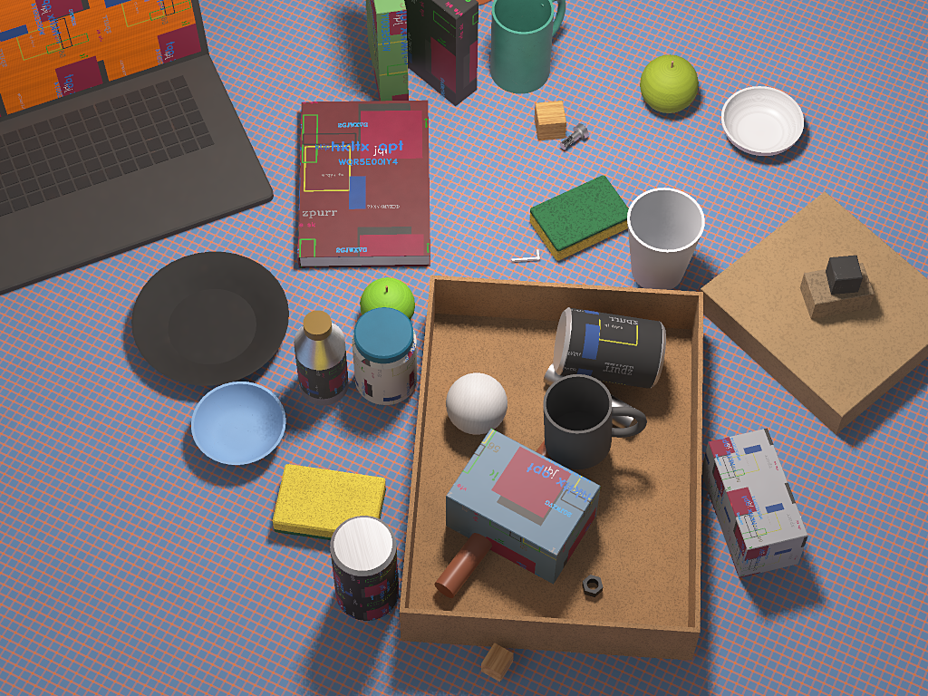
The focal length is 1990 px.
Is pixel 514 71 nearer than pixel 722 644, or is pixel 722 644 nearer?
pixel 722 644

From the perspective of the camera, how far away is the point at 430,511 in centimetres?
212.7

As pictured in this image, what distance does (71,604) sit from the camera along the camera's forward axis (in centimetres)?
207.3

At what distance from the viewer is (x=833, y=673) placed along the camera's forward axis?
2.04 m

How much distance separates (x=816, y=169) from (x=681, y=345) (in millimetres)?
299

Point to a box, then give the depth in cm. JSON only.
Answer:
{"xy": [522, 505], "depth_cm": 205.1}

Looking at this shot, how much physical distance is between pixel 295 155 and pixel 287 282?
178 millimetres

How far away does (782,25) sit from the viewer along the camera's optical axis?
97.27 inches

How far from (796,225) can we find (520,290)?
0.33m

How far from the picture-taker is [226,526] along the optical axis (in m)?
2.12

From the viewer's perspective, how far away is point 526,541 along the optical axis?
6.677ft

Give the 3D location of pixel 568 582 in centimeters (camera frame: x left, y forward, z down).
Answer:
(-11.0, 208.7, 24.5)

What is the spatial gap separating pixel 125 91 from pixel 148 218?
7.41 inches

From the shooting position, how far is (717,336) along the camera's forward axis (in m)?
2.24

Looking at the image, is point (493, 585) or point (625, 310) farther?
point (625, 310)

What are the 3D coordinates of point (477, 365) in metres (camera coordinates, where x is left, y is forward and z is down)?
(-0.015, 2.218, 0.020)

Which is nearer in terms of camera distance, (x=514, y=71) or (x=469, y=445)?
(x=469, y=445)

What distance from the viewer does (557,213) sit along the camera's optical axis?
90.33 inches
